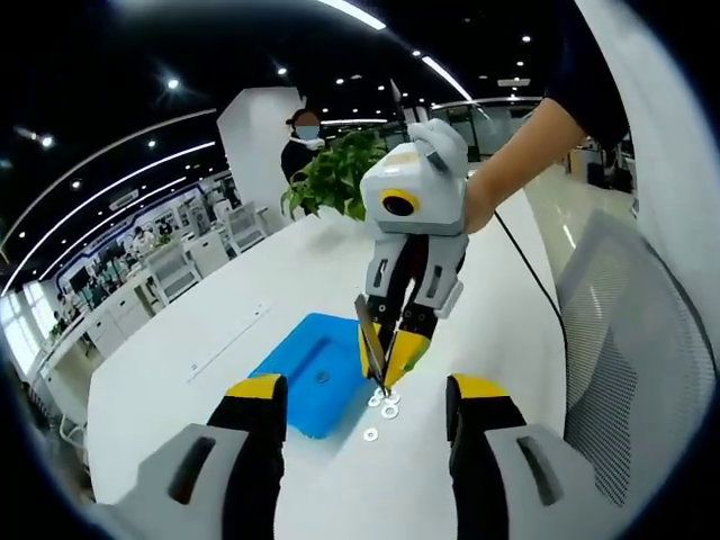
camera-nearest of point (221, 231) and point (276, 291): point (276, 291)
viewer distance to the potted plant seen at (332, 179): 689 mm
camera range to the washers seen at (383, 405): 252 mm
